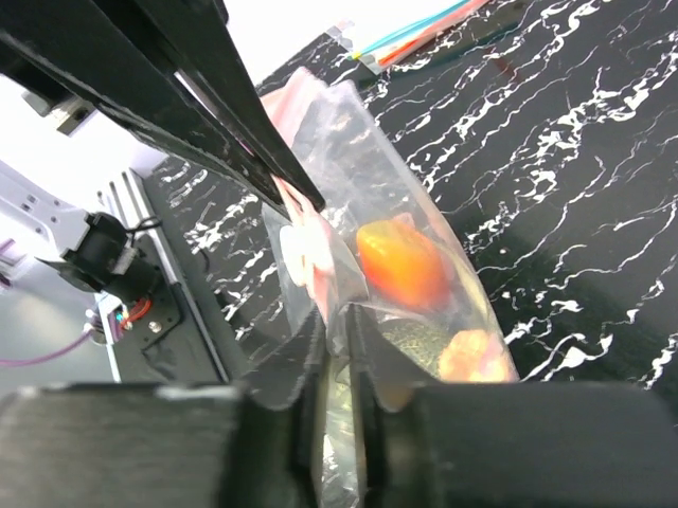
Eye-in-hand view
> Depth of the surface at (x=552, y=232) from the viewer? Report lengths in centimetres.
Approximately 41.5 centimetres.
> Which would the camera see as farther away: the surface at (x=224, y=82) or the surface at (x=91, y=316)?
The surface at (x=91, y=316).
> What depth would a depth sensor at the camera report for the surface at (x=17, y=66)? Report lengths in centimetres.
Approximately 12.5 centimetres.
